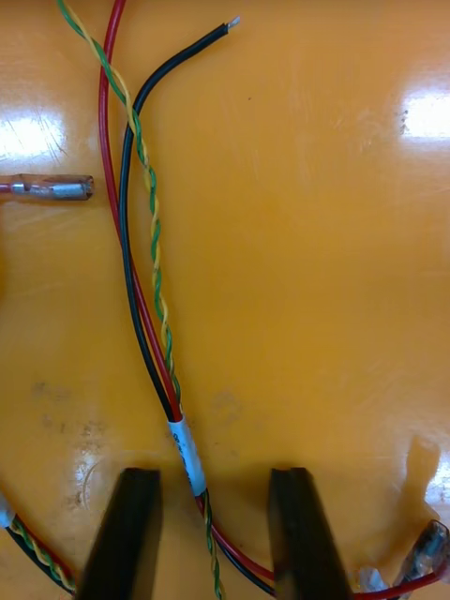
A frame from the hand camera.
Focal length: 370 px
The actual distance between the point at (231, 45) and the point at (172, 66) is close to 1.3 centimetres.
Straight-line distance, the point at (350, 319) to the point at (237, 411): 3.7 centimetres.
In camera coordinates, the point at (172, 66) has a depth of 7.9 centimetres.
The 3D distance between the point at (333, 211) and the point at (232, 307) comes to 3.2 centimetres.
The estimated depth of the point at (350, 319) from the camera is 9.0 centimetres.
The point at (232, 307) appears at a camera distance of 9.1 centimetres.
